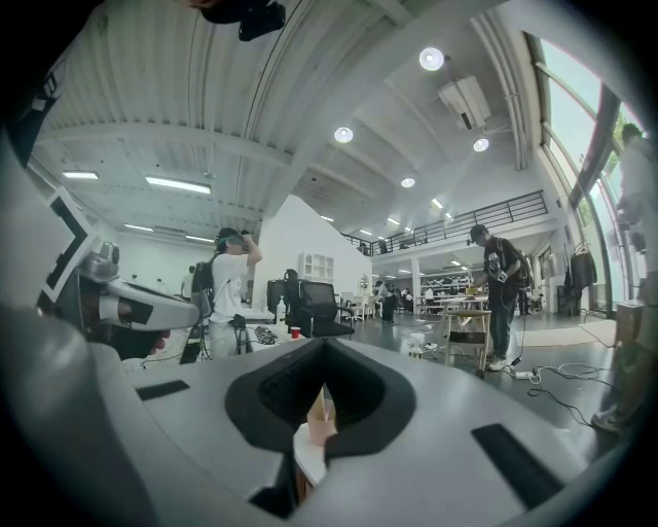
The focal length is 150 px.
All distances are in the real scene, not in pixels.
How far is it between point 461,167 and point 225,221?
795.1cm

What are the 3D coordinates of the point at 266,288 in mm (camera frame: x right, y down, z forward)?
(-1191, 531, 2860)

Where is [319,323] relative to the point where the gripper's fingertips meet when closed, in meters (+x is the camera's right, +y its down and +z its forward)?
(-0.105, 0.690, 1.667)

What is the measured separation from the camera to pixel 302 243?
13.438 feet

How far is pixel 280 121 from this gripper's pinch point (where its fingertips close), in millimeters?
2101

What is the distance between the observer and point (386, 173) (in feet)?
18.793

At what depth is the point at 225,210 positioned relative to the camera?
2996 millimetres

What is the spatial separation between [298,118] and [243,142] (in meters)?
0.748

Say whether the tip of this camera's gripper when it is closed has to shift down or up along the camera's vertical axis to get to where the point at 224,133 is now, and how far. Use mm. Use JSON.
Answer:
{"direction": "up", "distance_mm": 1622}

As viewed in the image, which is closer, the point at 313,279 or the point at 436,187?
the point at 313,279

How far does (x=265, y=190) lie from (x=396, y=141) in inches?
182.97

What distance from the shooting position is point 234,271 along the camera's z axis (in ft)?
3.389

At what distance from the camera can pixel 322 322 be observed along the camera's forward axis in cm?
184.2

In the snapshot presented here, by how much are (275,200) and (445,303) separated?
2956mm

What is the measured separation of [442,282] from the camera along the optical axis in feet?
15.413

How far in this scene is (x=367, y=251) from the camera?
279.16 inches

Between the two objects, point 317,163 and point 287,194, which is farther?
point 317,163

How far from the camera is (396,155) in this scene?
4817mm

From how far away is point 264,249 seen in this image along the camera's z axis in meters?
3.021

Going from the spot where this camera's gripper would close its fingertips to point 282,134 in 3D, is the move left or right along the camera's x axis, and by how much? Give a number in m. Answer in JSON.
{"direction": "left", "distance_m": 0.547}

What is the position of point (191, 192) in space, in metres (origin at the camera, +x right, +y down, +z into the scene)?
(-2.844, -1.418, 2.464)

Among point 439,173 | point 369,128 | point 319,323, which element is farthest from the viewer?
point 439,173

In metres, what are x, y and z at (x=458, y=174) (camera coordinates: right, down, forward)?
(4.677, -3.137, 4.235)

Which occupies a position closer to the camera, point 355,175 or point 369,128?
point 369,128

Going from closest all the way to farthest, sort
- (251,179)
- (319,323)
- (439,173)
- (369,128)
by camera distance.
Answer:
(319,323) < (251,179) < (369,128) < (439,173)

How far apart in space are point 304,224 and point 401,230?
5.005 meters

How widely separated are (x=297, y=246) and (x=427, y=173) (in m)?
5.816
